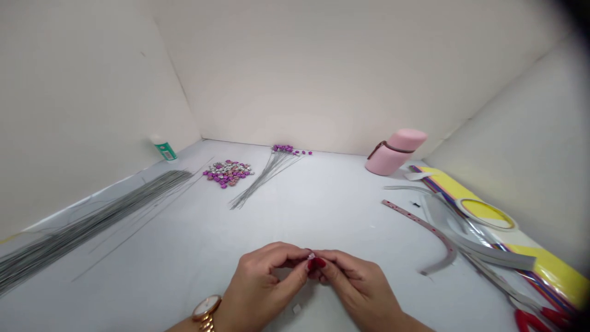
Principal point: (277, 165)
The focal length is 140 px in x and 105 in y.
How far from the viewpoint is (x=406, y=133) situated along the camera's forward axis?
1.149 ft

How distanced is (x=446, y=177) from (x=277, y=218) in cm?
51.0

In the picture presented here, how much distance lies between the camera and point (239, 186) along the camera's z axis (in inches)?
13.71

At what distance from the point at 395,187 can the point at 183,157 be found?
0.616 metres

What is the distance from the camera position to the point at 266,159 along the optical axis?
450mm

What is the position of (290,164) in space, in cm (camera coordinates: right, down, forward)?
(3.9, -0.5, 43.8)

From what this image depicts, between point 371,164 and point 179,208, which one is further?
point 371,164

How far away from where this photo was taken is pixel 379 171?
0.417 metres

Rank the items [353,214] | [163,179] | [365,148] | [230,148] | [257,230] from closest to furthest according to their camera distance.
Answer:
[257,230]
[353,214]
[163,179]
[230,148]
[365,148]

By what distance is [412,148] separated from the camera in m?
0.346

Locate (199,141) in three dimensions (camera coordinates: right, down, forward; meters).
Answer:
(-0.286, -0.120, 0.523)

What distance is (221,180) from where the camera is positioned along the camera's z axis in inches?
13.98

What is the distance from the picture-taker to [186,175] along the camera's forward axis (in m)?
0.363

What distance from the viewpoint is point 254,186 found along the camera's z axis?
0.348m

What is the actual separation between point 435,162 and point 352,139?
28.5 cm

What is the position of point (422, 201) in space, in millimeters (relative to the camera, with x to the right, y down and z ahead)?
(349, 112, 344)

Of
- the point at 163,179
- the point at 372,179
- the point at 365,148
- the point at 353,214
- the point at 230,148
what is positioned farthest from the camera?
the point at 365,148

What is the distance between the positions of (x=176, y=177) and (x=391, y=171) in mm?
575

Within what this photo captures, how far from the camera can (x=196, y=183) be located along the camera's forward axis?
1.121 feet

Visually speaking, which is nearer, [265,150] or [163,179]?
[163,179]

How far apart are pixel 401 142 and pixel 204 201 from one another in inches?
19.34

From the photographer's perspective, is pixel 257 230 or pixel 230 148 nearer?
pixel 257 230

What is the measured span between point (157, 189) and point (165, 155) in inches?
5.18
